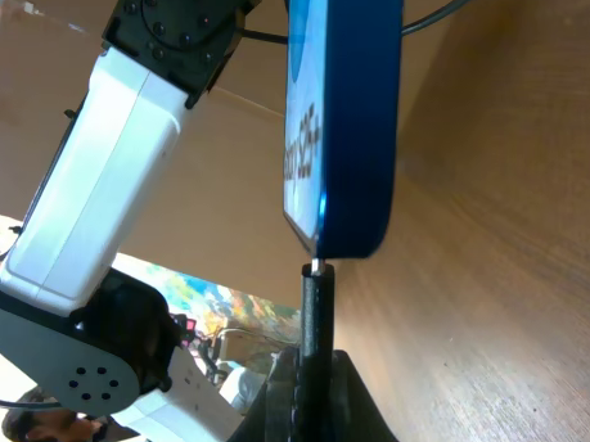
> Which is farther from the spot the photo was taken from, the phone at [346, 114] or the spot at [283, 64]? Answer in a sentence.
The spot at [283, 64] is the more distant one.
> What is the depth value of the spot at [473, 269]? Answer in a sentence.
The camera is 477 mm from the spot at [473, 269].
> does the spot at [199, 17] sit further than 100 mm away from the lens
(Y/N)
Y
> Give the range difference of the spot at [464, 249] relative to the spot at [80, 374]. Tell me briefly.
Something like 195 mm.
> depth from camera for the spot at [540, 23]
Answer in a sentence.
The camera is 503 mm from the spot at [540, 23].
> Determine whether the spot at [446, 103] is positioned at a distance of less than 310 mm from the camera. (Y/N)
N
